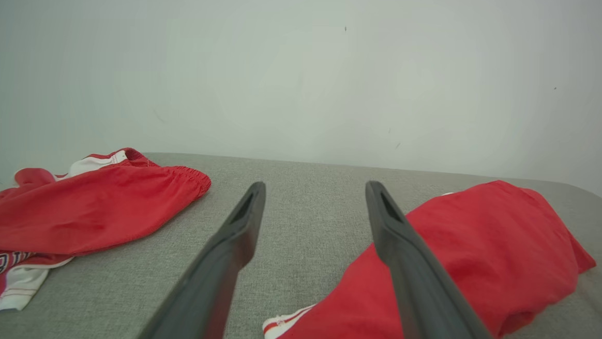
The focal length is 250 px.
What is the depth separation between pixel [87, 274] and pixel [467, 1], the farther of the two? 27.7cm
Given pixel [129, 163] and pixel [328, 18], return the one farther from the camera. Pixel [328, 18]
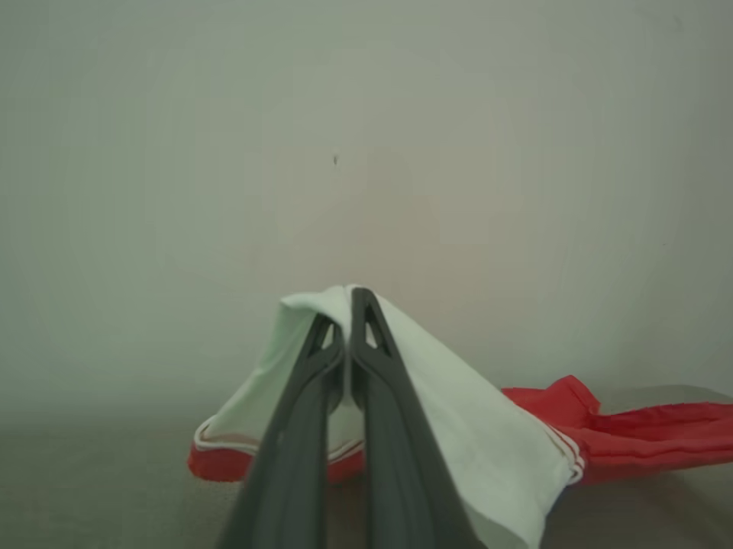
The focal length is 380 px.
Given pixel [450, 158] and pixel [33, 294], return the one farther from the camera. Pixel [450, 158]
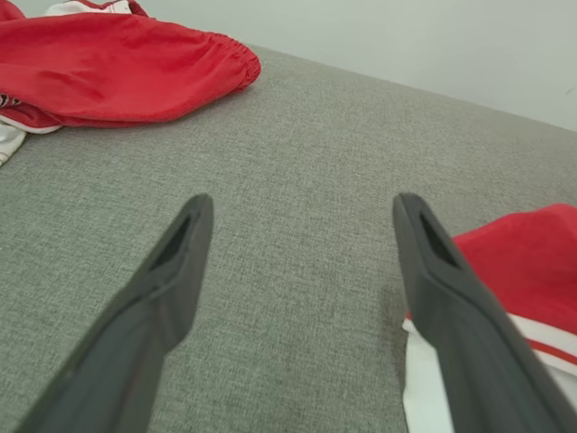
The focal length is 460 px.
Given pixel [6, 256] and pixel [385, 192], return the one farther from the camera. Pixel [385, 192]
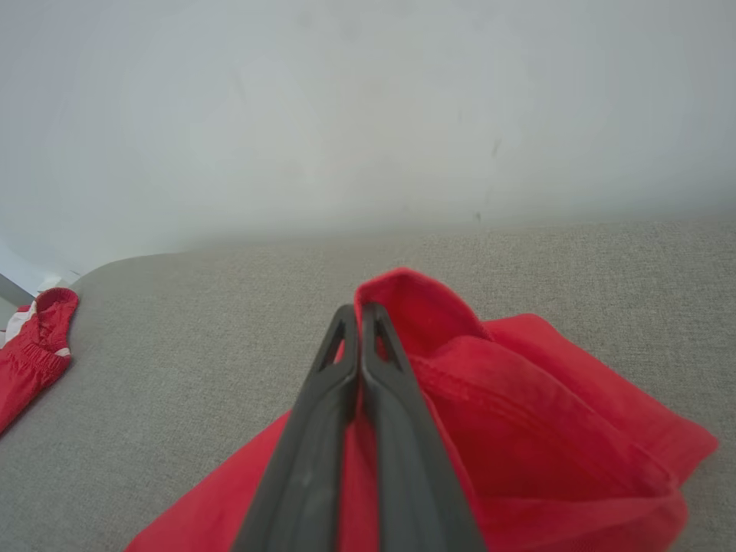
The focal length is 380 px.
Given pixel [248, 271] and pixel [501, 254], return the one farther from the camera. Pixel [248, 271]
